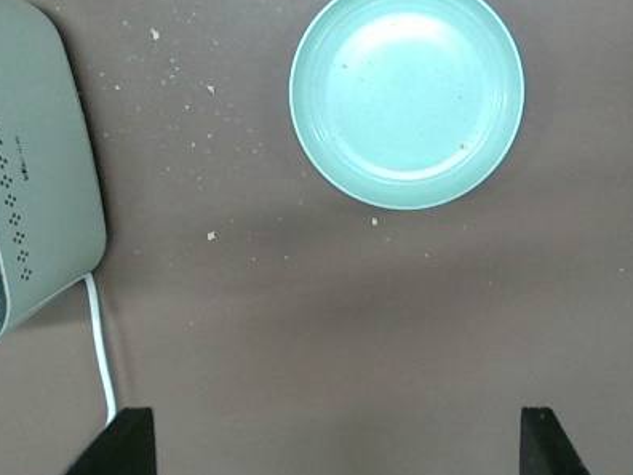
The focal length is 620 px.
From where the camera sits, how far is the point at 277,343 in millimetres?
607

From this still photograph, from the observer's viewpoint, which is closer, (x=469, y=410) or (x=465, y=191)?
(x=465, y=191)

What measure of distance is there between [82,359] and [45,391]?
52mm

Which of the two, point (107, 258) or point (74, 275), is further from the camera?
point (107, 258)

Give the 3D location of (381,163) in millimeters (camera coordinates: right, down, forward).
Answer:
(58, -65, 544)

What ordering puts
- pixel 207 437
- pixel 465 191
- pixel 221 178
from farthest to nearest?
pixel 207 437 → pixel 221 178 → pixel 465 191

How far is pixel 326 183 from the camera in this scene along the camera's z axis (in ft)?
1.83

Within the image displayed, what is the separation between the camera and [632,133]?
0.52 m

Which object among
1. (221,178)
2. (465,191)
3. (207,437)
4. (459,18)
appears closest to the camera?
(459,18)

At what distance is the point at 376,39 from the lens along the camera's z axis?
1.688 ft

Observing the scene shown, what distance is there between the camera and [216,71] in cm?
54.1

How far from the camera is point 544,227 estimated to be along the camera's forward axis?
0.55 meters

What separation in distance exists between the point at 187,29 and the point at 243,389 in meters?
0.34

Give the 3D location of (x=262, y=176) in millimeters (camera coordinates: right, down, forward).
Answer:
(-47, -55, 563)

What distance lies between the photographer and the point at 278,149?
55.5 centimetres

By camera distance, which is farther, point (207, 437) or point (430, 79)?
point (207, 437)

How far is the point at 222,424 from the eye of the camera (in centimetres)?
63.7

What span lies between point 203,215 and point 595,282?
36.8 centimetres

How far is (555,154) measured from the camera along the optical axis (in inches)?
20.97

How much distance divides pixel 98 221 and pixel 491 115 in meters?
0.35

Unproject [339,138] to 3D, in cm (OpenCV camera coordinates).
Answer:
(2.1, -8.7, 54.0)

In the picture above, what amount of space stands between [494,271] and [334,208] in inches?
6.27

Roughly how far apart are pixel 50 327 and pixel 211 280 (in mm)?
164
